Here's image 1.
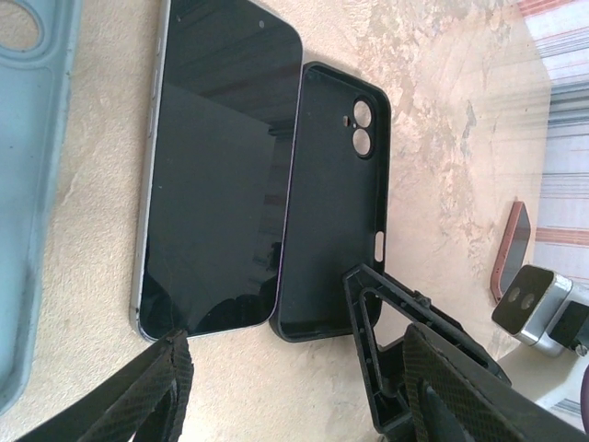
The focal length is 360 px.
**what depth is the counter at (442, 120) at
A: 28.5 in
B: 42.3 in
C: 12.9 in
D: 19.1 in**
C

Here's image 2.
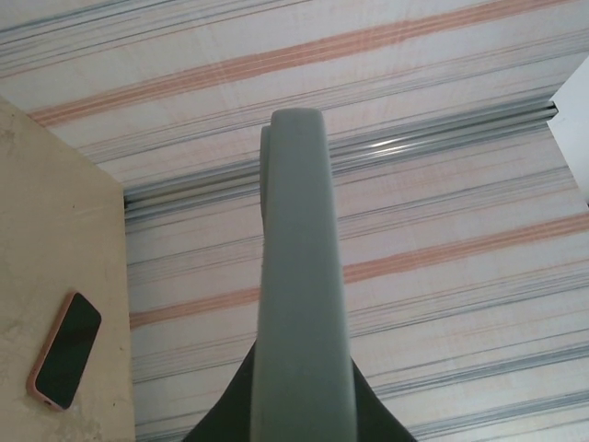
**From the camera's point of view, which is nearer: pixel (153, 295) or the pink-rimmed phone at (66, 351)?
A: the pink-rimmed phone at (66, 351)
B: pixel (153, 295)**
A

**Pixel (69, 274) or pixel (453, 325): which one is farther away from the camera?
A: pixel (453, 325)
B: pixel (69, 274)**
A

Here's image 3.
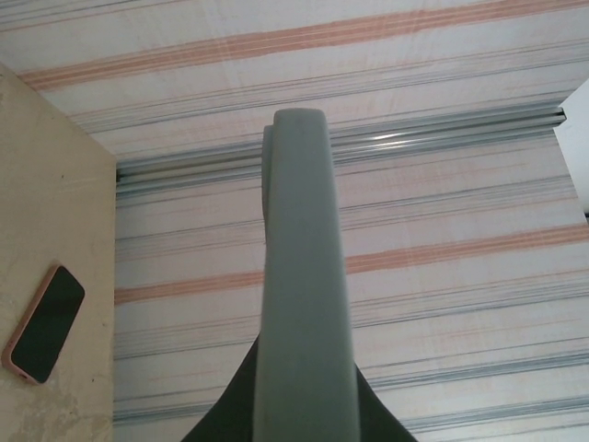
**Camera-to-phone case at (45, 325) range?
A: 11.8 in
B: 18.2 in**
B

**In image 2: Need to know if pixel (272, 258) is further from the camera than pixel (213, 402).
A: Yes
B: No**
B

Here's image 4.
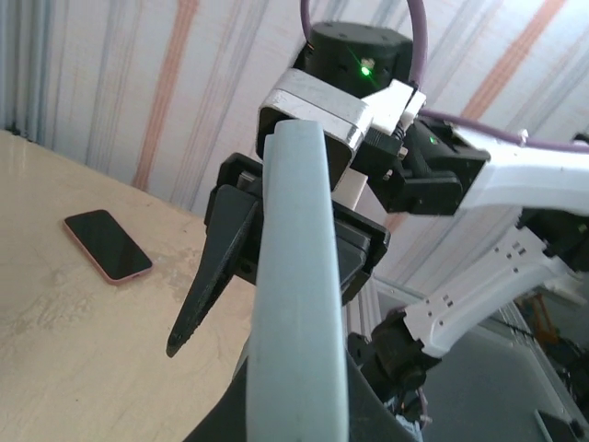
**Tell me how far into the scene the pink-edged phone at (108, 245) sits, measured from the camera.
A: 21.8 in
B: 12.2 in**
A

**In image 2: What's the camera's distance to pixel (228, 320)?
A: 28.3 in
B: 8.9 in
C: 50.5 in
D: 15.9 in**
A

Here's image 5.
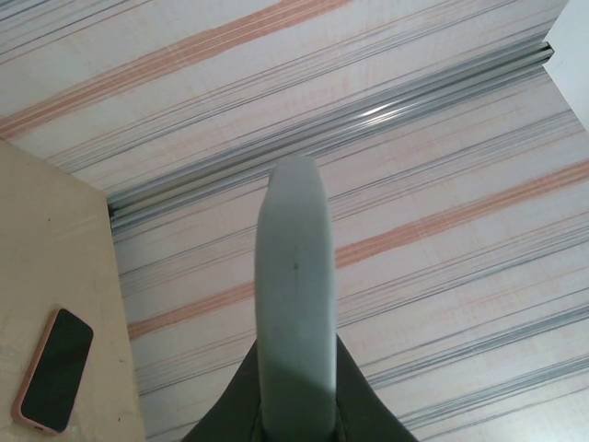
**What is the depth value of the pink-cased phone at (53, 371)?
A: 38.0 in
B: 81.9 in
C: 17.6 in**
C

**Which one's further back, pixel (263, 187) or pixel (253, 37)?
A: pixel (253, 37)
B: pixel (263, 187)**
B

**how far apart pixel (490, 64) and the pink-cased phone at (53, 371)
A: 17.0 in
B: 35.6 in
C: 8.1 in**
B

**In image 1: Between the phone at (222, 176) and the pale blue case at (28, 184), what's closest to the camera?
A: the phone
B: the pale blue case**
B

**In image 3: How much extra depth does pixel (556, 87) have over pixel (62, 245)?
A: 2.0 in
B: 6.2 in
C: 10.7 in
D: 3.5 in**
B

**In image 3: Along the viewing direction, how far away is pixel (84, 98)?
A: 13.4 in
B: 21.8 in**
B

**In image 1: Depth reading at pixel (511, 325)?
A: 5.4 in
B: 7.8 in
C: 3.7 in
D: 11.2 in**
B

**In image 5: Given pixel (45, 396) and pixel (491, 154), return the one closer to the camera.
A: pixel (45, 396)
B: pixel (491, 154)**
A

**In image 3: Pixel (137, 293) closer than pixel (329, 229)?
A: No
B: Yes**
A

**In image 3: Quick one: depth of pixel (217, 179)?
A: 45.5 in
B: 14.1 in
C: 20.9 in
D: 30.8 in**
D

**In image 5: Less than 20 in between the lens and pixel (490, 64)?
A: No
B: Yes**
A

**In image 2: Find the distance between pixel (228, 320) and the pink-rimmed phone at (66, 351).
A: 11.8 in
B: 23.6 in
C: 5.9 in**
A

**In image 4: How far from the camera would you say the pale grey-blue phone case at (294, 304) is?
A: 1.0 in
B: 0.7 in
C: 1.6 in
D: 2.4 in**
D

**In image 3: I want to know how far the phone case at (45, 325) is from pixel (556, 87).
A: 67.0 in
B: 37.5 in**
B

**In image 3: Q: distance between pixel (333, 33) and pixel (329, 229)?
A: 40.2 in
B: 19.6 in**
B

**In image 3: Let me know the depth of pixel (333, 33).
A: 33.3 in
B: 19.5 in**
B

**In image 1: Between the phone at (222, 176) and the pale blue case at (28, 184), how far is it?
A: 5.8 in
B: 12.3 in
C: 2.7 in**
C

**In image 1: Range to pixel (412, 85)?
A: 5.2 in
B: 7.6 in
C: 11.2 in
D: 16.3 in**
C

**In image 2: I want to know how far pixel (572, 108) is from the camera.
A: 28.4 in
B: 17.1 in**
A

